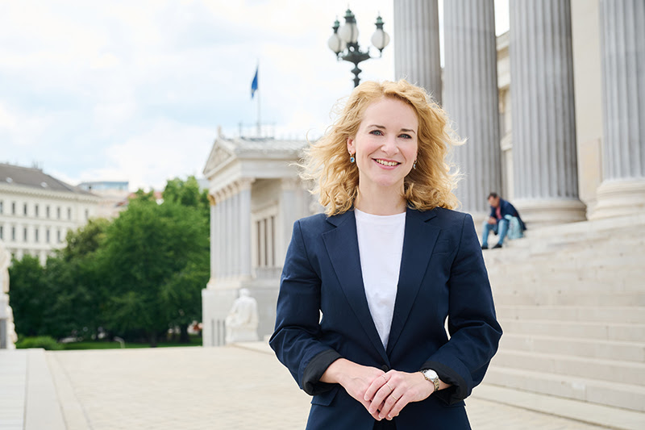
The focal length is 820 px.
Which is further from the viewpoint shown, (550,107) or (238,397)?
(550,107)

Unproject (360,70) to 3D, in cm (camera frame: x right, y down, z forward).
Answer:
(81, -305, 1725)

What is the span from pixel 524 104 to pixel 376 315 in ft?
50.6

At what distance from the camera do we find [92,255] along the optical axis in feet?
252

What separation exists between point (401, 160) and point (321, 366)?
79 cm

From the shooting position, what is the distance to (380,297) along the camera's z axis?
9.33 feet

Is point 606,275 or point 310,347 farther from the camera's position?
point 606,275

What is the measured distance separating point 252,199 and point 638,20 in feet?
182

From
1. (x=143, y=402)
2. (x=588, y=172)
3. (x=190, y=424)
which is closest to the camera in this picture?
(x=190, y=424)

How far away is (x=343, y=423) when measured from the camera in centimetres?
277

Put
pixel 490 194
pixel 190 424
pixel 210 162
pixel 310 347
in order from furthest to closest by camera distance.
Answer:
1. pixel 210 162
2. pixel 490 194
3. pixel 190 424
4. pixel 310 347

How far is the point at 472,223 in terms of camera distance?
2.93m

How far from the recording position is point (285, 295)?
9.59 feet

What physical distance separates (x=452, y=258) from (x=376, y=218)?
32 centimetres

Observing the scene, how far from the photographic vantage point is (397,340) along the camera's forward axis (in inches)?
110

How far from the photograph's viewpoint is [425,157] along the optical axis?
3150mm

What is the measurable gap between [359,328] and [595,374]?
8.16m

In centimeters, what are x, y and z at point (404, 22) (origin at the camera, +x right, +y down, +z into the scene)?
(213, -499, 2120)

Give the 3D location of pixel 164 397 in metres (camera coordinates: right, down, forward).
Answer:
(-2.44, 2.81, 12.59)

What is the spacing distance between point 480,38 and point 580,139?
8399 millimetres

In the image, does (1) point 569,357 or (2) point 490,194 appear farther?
(2) point 490,194

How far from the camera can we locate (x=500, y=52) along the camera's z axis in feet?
107

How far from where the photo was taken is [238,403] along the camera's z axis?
11484mm
